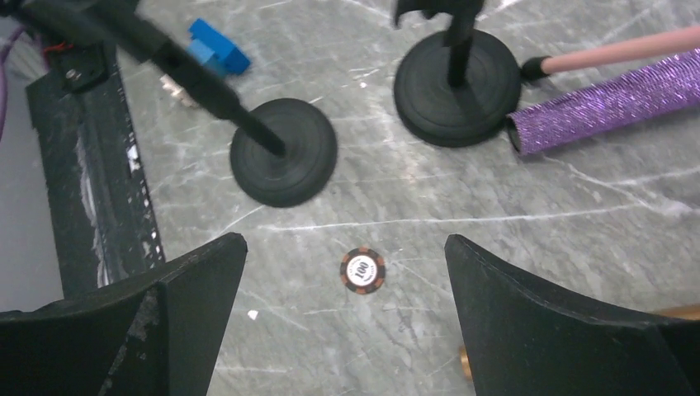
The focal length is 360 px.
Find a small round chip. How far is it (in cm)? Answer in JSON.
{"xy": [363, 271], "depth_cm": 31.5}
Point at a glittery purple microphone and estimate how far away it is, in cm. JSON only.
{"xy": [652, 91], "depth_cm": 26.7}
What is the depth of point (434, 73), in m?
0.325
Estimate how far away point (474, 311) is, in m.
0.113
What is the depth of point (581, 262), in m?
0.283
